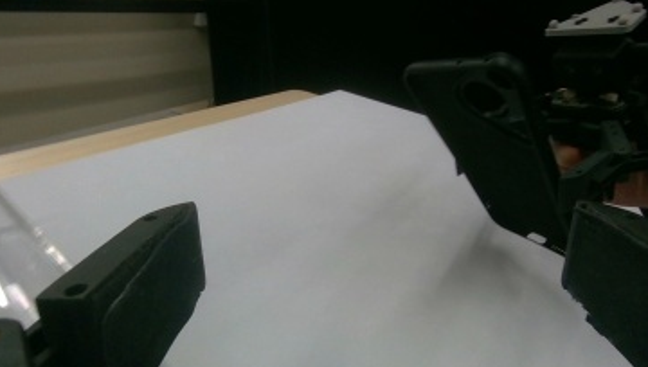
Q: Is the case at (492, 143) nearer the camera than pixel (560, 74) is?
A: yes
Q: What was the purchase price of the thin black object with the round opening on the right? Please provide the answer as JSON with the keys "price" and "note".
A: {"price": null, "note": "The purchase price cannot be determined from the photo."}
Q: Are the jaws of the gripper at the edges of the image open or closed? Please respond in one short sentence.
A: The gripper is open.
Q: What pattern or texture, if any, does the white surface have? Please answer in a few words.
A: Plain, with no pattern
